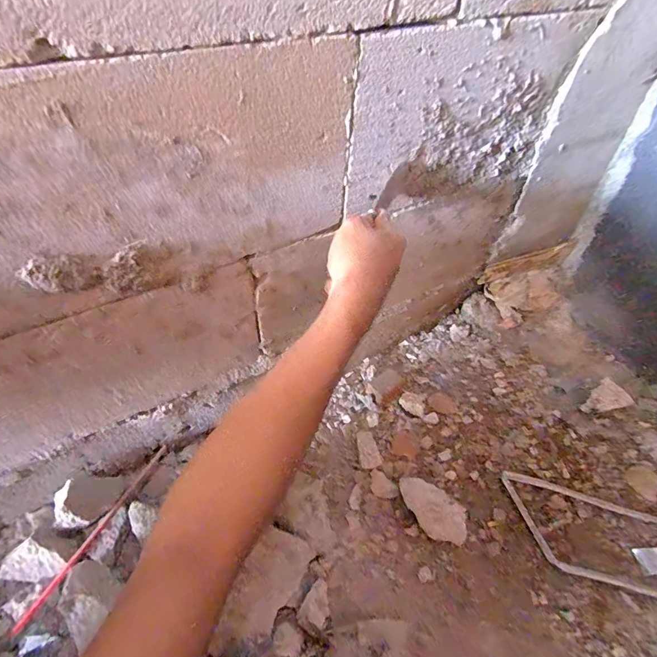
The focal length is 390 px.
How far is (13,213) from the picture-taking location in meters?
0.291

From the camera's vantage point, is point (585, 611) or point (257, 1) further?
point (585, 611)

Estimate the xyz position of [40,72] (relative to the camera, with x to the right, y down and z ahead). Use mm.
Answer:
(-183, -162, 252)

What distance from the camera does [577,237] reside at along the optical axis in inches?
30.68

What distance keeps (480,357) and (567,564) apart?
0.371 meters

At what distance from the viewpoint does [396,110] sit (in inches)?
16.23

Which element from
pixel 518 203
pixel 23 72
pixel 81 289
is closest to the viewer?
pixel 23 72

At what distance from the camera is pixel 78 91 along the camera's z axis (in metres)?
0.265

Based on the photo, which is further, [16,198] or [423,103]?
[423,103]

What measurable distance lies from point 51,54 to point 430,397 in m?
0.697

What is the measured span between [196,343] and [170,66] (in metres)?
0.304

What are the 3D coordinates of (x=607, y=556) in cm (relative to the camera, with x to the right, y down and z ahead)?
(42.5, 34.7, 59.1)

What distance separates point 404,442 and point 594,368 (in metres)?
0.457

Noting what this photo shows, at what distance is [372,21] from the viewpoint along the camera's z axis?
0.338 metres

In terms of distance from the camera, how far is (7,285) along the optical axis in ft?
1.051

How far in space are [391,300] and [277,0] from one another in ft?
1.422

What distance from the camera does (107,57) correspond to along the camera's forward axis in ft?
0.863

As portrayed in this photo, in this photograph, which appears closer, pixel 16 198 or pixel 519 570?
pixel 16 198

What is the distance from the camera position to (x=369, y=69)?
0.365 metres

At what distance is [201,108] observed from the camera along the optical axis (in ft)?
1.027

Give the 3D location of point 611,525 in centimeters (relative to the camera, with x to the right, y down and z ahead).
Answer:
(45.4, 31.5, 62.4)

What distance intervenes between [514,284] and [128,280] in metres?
0.722

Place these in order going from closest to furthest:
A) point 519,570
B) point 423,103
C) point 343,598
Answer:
point 423,103
point 343,598
point 519,570
